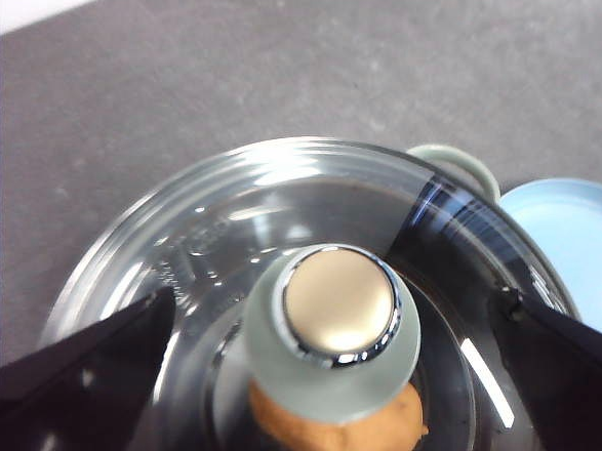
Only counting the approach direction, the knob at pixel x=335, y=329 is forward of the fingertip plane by 0.02 m.
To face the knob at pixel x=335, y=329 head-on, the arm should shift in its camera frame down.
